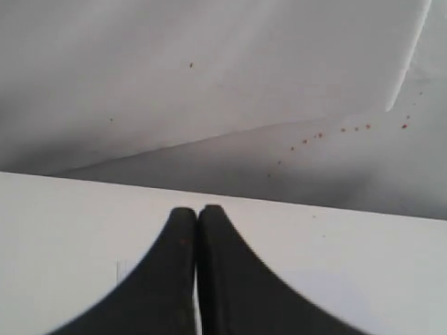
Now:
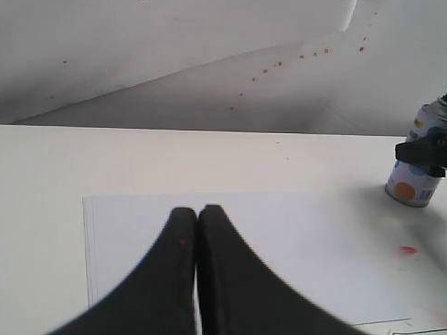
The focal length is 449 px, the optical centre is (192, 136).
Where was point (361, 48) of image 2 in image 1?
[404, 126]
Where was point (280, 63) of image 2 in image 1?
[320, 135]
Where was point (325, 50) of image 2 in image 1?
[367, 126]
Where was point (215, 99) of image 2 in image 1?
[252, 165]
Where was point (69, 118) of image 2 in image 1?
[108, 173]
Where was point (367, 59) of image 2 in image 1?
[410, 138]
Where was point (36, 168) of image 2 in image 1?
[73, 226]
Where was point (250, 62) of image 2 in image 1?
[290, 132]
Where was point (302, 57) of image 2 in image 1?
[343, 130]
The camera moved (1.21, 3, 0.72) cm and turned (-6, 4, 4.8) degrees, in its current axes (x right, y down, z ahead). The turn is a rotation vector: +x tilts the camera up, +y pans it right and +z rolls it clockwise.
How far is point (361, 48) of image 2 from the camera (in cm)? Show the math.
In image 1: (404, 126)
Lens distortion: small
With the camera's turn undone = (404, 126) rotated by (6, -4, -4.8) degrees = (365, 64)
Shift in y = 64 - 48 = 16 px
Pixels from centre = 64 - 136 = -72 px
Depth = (focal length × move down - pixels from centre × move ahead) / shift = (449 × 3 - (-72) × 0.72) / 16 = (1347 - (-51.84)) / 16 = 1398.84 / 16 = 87.4 cm
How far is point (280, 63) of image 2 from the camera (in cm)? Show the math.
In image 1: (320, 135)
Lens distortion: small
With the camera's turn undone = (320, 135) rotated by (6, -4, -4.8) degrees = (285, 79)
Shift in y = 79 - 63 = 16 px
Pixels from centre = 79 - 136 = -57 px
Depth = (focal length × move down - pixels from centre × move ahead) / shift = (449 × 3 - (-57) × 0.72) / 16 = (1347 - (-41.04)) / 16 = 1388.04 / 16 = 86.8 cm
